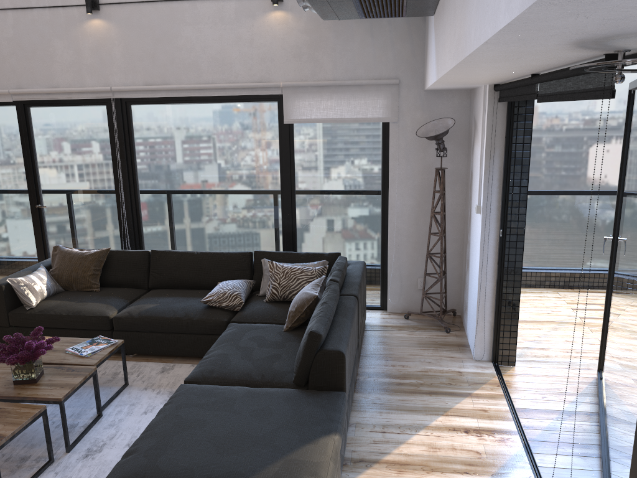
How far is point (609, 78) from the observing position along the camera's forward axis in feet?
5.88

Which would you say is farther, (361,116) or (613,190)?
(613,190)

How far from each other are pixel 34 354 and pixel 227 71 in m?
2.95

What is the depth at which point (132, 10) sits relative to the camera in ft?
16.3

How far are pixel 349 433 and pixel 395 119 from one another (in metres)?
2.77

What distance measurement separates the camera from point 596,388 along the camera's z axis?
3.89 metres

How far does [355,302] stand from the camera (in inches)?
155

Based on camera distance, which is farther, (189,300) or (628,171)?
(189,300)

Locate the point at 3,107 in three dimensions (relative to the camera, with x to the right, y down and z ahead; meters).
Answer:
(-3.11, -1.38, 5.45)

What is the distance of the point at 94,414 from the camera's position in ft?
11.8

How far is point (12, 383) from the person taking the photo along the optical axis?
329 cm

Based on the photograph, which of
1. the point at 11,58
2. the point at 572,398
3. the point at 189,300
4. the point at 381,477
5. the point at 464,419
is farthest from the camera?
the point at 11,58

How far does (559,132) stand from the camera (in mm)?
38194

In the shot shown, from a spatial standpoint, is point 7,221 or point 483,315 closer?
point 483,315

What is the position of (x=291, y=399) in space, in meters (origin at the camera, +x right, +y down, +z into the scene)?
(-0.15, 0.83, 3.02)

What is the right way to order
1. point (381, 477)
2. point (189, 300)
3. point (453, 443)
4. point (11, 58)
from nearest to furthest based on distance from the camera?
1. point (381, 477)
2. point (453, 443)
3. point (189, 300)
4. point (11, 58)

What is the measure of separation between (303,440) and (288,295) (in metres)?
1.91

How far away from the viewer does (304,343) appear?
3.16 metres

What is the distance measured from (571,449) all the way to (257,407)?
72.3 inches

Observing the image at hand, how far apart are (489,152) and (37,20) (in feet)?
14.0

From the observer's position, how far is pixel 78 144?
5.45 meters

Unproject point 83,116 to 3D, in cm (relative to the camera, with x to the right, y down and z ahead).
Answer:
(-229, -127, 537)

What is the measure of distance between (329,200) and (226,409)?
8.94 feet
